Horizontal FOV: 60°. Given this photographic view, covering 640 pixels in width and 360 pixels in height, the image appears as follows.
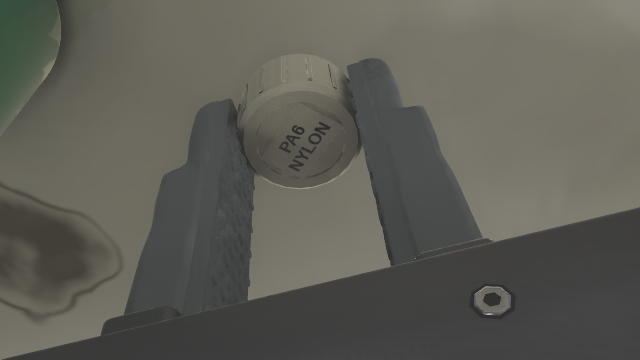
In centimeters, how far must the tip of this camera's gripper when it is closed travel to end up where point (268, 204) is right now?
12.4

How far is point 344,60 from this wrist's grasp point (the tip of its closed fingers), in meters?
0.084

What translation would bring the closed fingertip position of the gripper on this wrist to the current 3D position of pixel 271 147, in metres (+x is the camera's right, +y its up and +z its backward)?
(-0.006, -0.010, 0.011)

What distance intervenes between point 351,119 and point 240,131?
0.091ft

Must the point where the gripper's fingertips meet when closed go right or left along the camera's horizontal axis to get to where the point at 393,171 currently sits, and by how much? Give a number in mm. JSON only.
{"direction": "right", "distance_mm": 19}

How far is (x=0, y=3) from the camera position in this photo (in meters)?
0.167

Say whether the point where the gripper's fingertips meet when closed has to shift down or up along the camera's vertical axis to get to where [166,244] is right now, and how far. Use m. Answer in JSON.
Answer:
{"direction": "down", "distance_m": 0.030}

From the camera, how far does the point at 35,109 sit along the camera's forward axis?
23.3cm

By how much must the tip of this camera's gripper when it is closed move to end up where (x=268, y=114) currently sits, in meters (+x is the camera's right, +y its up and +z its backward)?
(-0.007, -0.003, 0.016)

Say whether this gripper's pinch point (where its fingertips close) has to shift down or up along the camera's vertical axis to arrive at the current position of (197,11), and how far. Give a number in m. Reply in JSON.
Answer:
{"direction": "up", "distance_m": 0.046}

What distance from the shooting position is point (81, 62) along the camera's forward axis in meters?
0.222

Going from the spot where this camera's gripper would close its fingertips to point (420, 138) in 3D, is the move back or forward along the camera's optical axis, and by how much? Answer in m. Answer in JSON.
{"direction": "back", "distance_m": 0.043}

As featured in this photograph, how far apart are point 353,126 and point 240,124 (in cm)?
2.8

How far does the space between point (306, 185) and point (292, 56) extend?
0.112 ft

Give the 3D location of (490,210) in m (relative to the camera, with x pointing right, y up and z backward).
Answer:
(0.087, -0.015, -0.281)

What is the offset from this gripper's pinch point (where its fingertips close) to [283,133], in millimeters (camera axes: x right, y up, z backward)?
(-3, -7, 14)

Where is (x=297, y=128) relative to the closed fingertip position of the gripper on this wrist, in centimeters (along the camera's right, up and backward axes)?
(0.0, -0.6, 1.4)

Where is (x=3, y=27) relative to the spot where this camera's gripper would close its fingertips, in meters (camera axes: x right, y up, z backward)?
(-0.089, 0.027, -0.014)

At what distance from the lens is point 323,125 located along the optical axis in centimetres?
13.7

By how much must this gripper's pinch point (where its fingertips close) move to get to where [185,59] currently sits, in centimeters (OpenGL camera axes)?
(-4.9, 3.0, -7.2)
